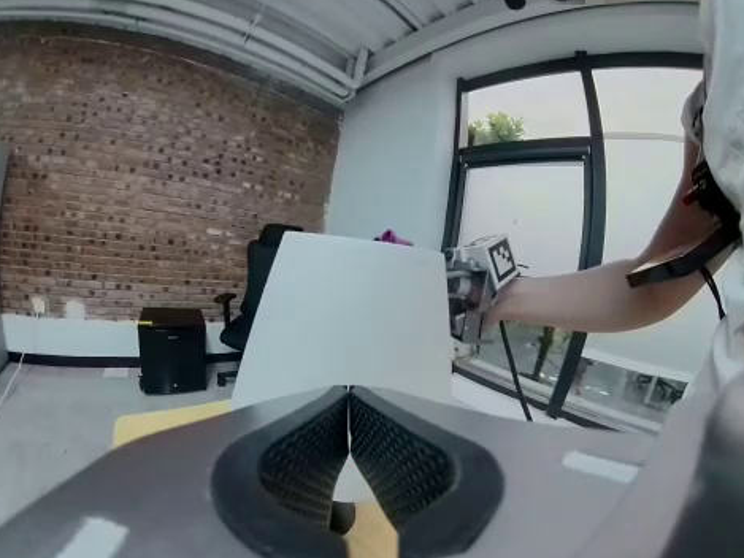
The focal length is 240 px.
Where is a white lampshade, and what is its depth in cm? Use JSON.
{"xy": [348, 314], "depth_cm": 16.9}
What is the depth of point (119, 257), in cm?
129.2
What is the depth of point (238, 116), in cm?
162.8
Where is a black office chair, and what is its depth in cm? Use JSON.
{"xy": [256, 287], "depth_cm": 164.7}
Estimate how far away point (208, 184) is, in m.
1.601
